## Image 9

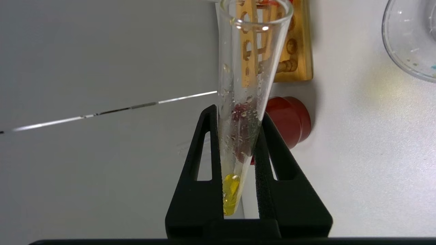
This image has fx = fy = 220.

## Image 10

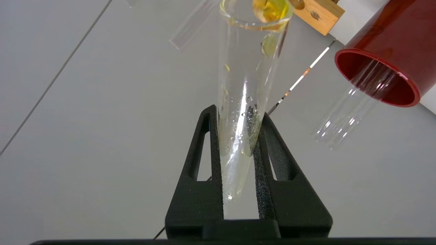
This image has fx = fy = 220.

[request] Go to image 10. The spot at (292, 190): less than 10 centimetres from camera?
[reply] Yes
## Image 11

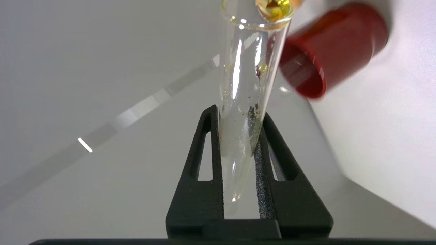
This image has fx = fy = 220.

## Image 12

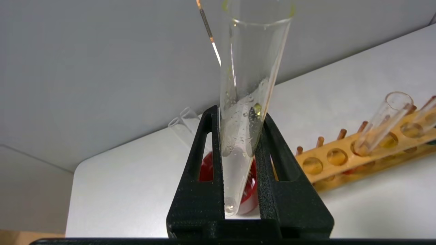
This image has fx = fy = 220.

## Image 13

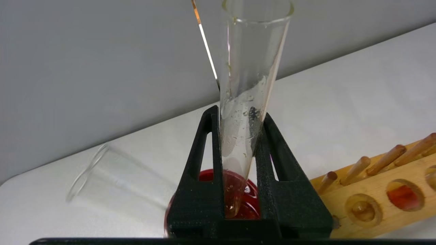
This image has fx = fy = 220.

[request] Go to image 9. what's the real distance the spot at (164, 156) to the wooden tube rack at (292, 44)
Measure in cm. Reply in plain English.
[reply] Looks like 30.6 centimetres.
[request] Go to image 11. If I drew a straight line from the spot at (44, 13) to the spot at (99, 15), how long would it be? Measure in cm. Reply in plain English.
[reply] About 8.1 centimetres, straight-line.
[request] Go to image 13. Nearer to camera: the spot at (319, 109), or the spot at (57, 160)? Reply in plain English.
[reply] It's the spot at (319, 109).
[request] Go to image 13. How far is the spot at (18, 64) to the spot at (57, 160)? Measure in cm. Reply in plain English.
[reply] It's about 18.6 centimetres.
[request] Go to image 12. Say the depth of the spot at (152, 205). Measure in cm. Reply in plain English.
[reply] Close to 38.8 centimetres.
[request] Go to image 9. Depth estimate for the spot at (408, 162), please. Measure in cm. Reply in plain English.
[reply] Depth: 20.8 centimetres.
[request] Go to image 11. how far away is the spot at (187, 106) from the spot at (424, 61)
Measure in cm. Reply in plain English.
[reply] About 33.5 centimetres apart.
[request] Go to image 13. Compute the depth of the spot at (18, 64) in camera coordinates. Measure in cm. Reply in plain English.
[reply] Looks like 22.0 centimetres.
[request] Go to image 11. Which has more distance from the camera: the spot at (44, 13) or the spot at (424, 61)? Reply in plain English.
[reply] The spot at (44, 13) lies farther out.
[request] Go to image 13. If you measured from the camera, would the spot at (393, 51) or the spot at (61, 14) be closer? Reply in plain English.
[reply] The spot at (61, 14) is the nearer one.
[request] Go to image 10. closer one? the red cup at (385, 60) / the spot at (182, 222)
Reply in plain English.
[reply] Pretty sure it's the spot at (182, 222).
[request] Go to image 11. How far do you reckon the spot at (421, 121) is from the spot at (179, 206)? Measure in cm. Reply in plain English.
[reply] Roughly 31.2 centimetres.
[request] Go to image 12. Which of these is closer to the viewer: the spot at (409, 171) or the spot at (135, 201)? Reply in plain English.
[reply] The spot at (409, 171) is closer.
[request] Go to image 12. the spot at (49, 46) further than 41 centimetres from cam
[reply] No
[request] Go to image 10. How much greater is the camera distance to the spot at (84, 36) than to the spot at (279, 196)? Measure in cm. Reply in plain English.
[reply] Around 40.3 centimetres deeper.
